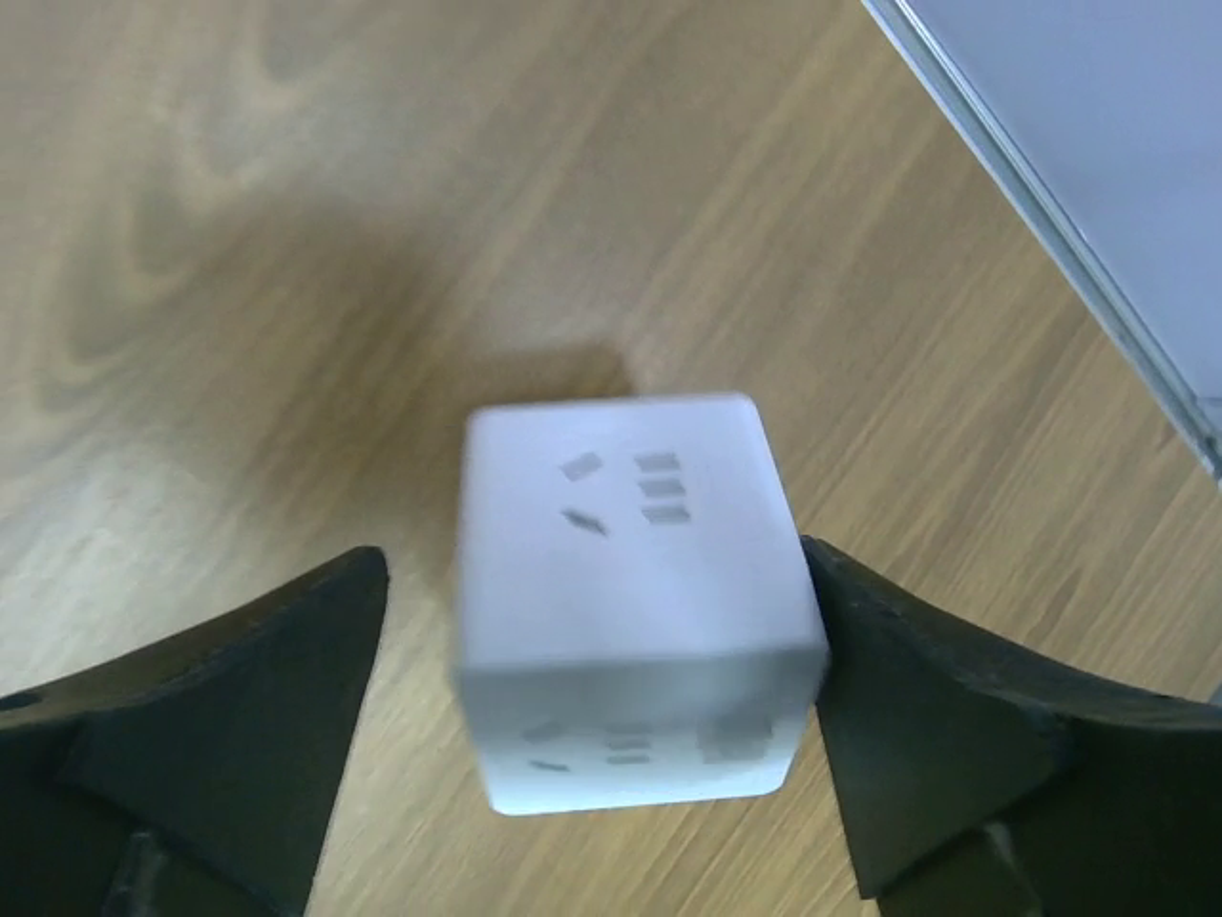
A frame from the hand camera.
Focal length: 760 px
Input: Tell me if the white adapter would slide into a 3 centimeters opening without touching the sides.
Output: no
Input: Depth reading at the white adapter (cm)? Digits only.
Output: 11.2
